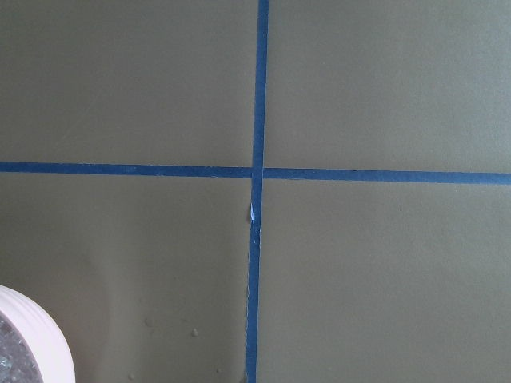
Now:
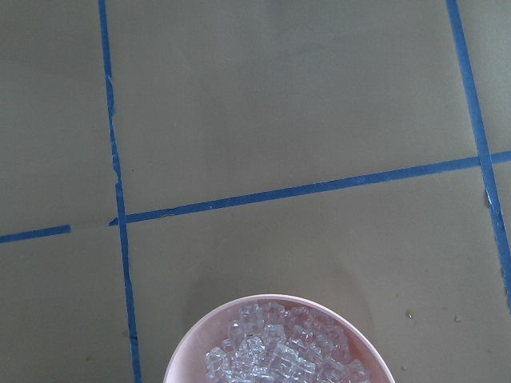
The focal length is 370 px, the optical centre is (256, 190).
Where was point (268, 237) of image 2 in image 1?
[19, 214]
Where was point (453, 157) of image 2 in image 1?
[228, 163]
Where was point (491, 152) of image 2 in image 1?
[264, 165]
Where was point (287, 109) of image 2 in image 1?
[71, 74]
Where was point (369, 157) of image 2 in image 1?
[144, 146]
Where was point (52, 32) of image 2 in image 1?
out of view
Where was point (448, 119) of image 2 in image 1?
[231, 122]
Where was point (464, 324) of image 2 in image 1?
[199, 340]
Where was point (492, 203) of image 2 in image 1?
[253, 219]
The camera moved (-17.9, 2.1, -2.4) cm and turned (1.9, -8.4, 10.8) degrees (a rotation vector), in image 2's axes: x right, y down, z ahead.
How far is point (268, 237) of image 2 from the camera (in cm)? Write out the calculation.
Match in image 1: (19, 214)
Lens distortion: small
With the camera's turn undone = (19, 214) rotated by (-1.9, 8.4, -10.8) degrees = (97, 260)
Disparity in x = 97 - 268 = -171 px
Pixels from centre = 97 - 256 = -159 px
Depth = (focal length · move right - pixels from centre · move ahead) / disparity = (370 · (-17.9) - (-159) · (-2.4)) / (-171) = (-6623 - 381.6) / (-171) = -7004.6 / (-171) = 41.0 cm
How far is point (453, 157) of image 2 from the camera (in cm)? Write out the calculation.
Match in image 1: (228, 163)
Lens distortion: small
With the camera's turn undone = (228, 163) rotated by (-1.9, 8.4, -10.8) degrees = (279, 176)
Disparity in x = 279 - 453 = -174 px
Pixels from centre = 279 - 256 = 23 px
Depth = (focal length · move right - pixels from centre · move ahead) / disparity = (370 · (-17.9) - 23 · (-2.4)) / (-174) = (-6623 - (-55.2)) / (-174) = -6567.8 / (-174) = 37.7 cm
